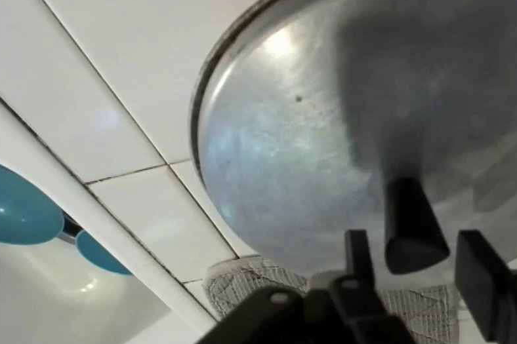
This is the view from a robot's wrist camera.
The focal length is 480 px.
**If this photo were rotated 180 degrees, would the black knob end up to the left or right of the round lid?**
left

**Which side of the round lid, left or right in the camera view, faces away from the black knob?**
left

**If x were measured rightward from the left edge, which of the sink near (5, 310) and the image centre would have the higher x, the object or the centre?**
the centre

